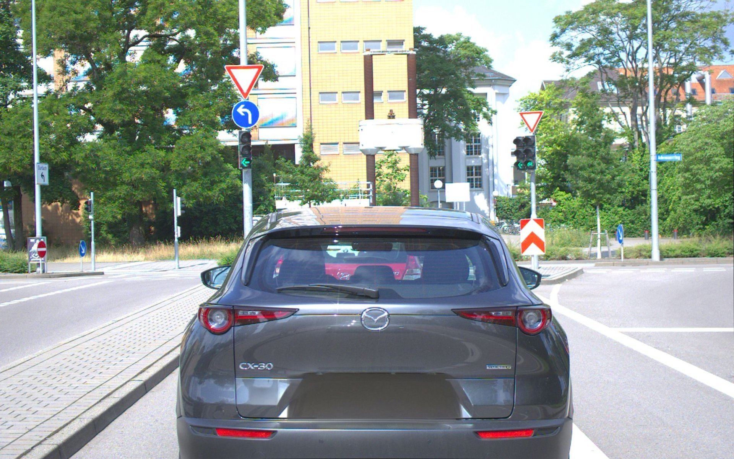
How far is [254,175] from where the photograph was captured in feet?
244

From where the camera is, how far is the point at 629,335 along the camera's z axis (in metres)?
16.4

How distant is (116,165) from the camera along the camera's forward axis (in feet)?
213

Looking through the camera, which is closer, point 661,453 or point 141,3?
point 661,453

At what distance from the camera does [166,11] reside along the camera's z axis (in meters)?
66.0

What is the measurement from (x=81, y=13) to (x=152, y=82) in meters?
4.76

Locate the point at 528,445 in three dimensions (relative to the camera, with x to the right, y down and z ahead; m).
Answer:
(0.67, 0.90, 5.38)

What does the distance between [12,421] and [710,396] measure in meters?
5.71

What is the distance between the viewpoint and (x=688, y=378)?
1200cm

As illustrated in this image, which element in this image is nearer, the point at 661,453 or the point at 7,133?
the point at 661,453

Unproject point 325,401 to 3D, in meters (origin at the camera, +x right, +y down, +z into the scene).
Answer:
(-0.16, 0.74, 5.53)

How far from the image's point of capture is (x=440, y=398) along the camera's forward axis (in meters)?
5.51

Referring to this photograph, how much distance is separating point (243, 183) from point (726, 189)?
80.1 ft

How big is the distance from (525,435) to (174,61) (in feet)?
207

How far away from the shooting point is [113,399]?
385 inches

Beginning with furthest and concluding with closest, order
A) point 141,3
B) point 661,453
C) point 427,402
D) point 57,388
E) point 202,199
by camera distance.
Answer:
point 141,3
point 202,199
point 57,388
point 661,453
point 427,402

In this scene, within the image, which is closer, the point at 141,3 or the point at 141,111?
the point at 141,111

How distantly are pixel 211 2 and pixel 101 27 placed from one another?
6.00 meters

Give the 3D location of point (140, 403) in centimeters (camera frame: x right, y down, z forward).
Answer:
(-172, 136, 1006)

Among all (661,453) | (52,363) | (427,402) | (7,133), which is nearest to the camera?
(427,402)

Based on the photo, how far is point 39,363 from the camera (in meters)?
12.1

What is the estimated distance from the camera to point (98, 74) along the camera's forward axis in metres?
76.3

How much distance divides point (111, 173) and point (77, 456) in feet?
192
